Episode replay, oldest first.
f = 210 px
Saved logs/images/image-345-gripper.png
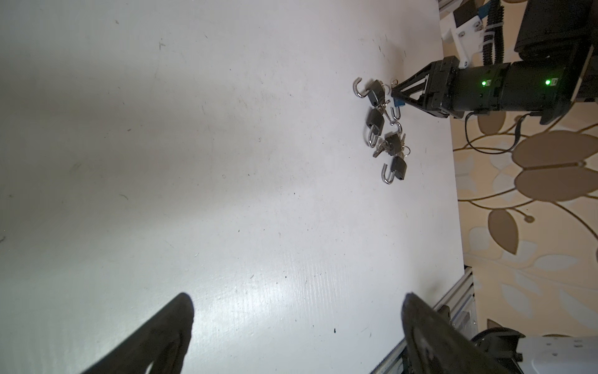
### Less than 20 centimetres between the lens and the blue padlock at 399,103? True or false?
false

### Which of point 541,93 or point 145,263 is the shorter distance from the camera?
point 145,263

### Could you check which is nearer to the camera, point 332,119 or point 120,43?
point 120,43

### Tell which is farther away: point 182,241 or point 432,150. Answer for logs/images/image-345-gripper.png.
point 432,150

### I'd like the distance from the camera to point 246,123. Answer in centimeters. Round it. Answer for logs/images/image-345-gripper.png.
21 centimetres

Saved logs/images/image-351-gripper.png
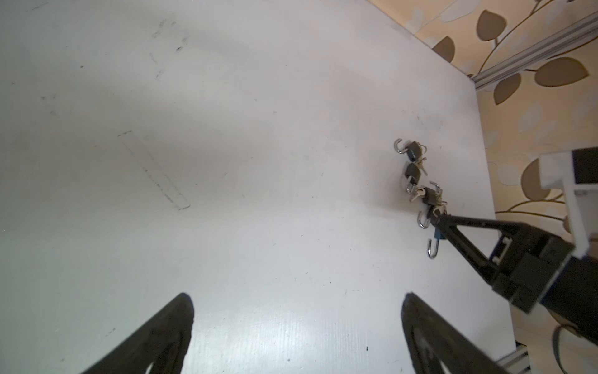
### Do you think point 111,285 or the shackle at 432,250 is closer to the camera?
point 111,285

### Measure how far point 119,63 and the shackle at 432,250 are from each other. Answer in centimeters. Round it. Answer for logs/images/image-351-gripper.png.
54 centimetres

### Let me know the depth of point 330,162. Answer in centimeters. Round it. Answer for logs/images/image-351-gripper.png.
32 centimetres

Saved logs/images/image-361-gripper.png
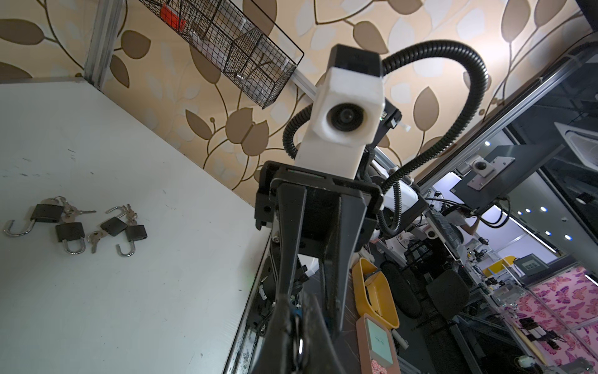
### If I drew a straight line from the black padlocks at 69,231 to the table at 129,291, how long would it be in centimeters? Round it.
14 centimetres

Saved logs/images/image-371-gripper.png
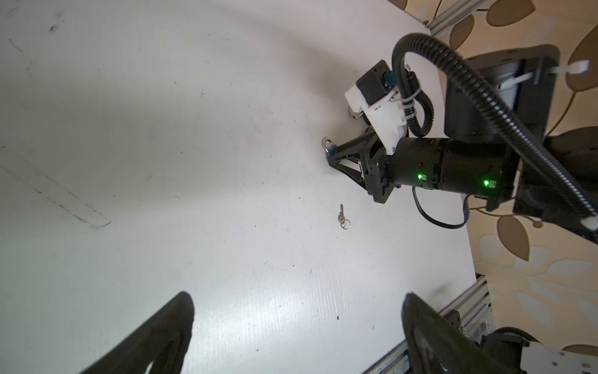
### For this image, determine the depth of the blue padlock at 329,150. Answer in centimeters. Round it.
34 centimetres

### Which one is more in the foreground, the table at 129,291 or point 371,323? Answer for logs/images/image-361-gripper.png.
the table at 129,291

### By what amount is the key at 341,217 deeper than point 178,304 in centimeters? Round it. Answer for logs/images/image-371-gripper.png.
26 centimetres

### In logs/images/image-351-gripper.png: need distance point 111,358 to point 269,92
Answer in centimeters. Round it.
29 centimetres

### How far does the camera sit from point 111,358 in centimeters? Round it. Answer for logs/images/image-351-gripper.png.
6 centimetres

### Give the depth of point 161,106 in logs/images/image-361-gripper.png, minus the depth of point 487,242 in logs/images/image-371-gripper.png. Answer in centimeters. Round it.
10 centimetres

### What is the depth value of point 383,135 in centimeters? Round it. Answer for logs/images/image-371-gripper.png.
25 centimetres

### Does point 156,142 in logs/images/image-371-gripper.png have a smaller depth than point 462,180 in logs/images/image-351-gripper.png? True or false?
true

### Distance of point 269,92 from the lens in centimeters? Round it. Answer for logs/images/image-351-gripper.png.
29 centimetres

